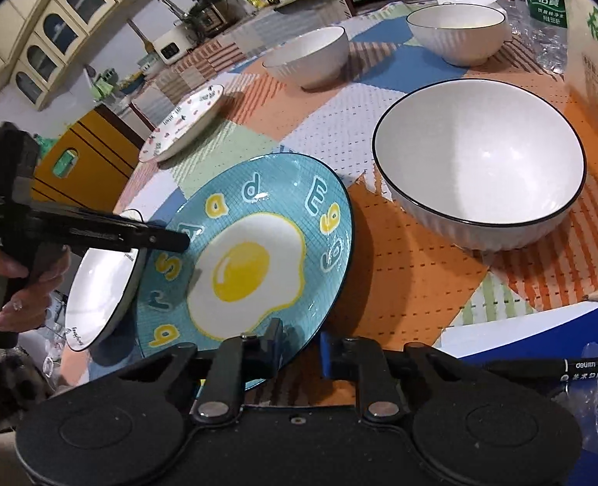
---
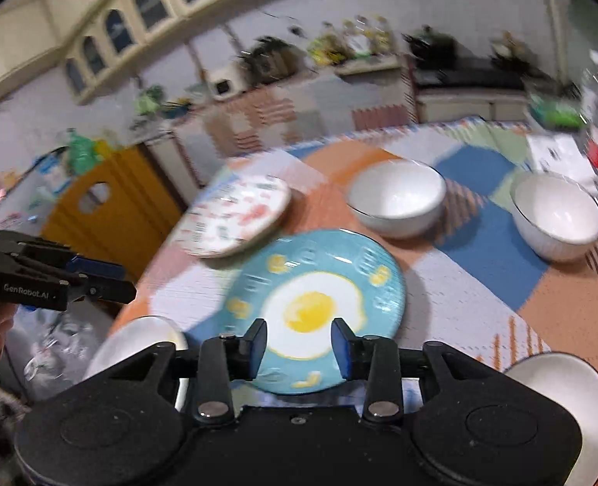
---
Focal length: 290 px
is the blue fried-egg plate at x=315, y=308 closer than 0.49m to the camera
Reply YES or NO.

YES

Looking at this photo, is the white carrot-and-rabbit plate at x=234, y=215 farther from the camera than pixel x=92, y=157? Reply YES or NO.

NO

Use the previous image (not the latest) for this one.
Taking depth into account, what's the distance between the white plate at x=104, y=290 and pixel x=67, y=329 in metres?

0.083m

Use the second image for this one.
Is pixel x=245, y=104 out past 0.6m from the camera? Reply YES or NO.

YES

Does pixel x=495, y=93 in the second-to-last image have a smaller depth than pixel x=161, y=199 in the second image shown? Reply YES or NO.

YES

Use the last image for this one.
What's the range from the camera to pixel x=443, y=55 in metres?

1.047m

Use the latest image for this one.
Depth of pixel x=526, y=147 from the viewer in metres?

0.384m

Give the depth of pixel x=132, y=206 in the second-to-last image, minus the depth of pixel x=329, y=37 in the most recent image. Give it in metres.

-0.836m

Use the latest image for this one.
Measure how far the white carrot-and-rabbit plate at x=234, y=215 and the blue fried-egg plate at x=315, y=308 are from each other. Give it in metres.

0.266m

